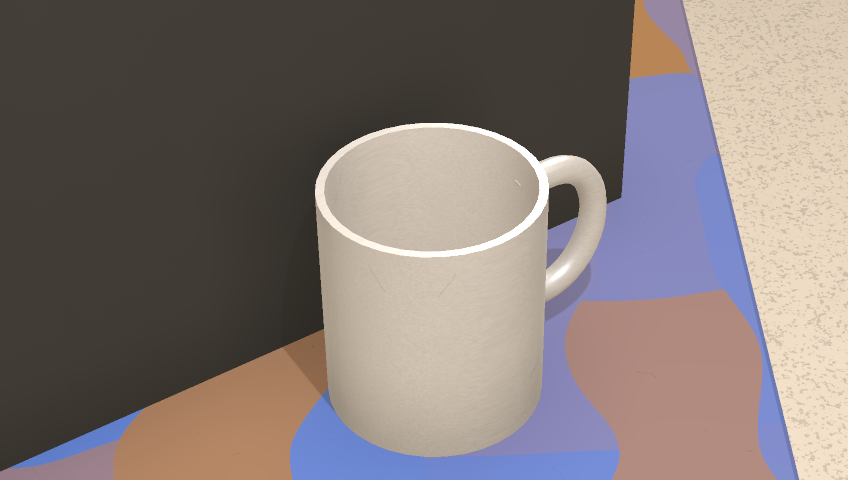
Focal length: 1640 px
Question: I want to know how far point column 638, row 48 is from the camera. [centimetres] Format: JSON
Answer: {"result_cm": 77.3}

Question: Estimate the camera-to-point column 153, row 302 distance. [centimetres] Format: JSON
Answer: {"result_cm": 55.8}

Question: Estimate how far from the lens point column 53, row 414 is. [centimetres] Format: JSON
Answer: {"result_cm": 55.7}

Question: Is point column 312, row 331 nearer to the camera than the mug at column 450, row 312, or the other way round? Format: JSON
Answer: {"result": "mug at column 450, row 312"}

